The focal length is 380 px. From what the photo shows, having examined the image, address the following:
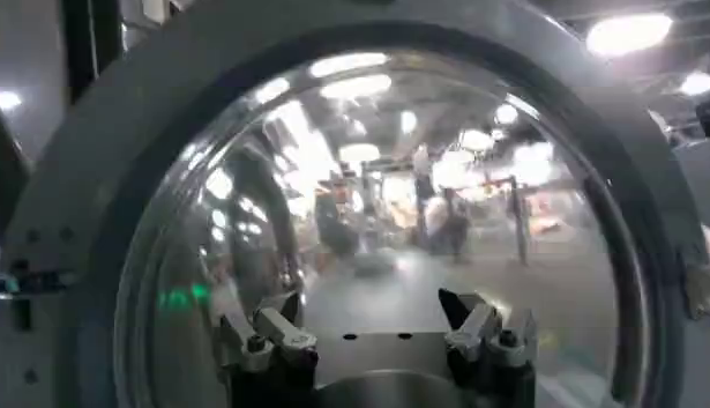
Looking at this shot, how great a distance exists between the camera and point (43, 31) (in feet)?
1.01

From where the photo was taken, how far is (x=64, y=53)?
0.32 metres

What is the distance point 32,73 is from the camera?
0.968 ft

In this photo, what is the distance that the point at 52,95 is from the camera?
1.012 ft

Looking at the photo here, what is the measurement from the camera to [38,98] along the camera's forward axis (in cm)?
29.7

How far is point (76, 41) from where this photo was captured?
33.8 cm

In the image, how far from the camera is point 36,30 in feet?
0.99

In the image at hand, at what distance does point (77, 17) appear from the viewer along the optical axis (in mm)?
341
